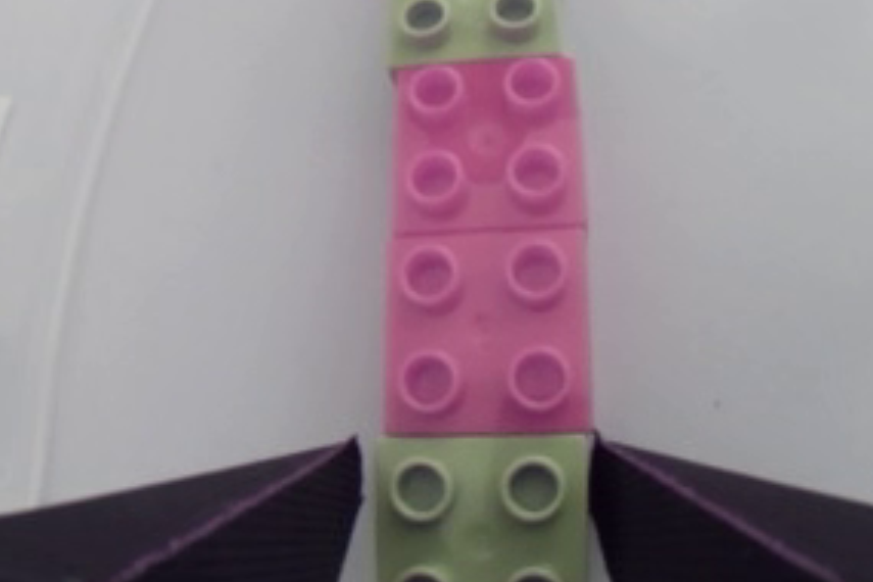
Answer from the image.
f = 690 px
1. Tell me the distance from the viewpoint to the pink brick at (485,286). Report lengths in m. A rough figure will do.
That's 0.11 m.
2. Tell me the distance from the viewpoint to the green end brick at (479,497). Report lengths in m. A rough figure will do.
That's 0.10 m.
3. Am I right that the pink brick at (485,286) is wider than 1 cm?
Yes
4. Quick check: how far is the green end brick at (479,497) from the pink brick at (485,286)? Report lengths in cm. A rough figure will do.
Approximately 3 cm.
